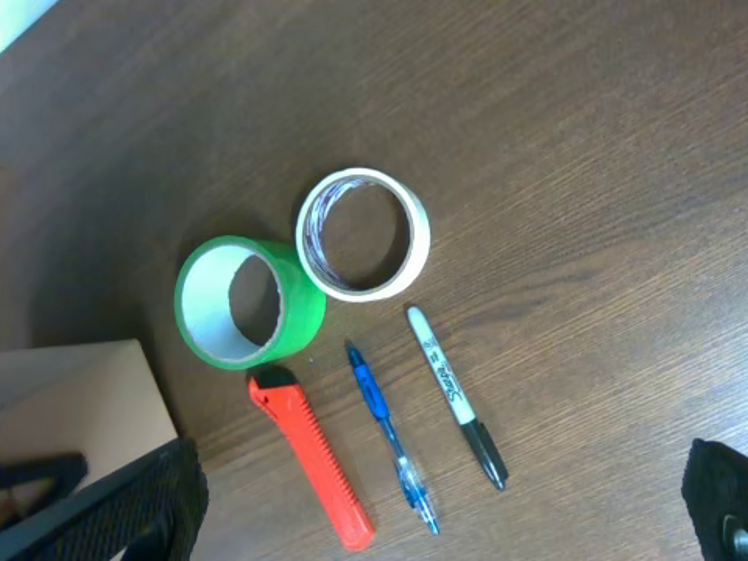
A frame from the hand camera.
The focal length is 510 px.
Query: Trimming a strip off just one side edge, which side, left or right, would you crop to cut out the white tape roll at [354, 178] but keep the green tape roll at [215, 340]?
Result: right
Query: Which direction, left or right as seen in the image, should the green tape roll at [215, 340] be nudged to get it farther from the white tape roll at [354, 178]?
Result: left
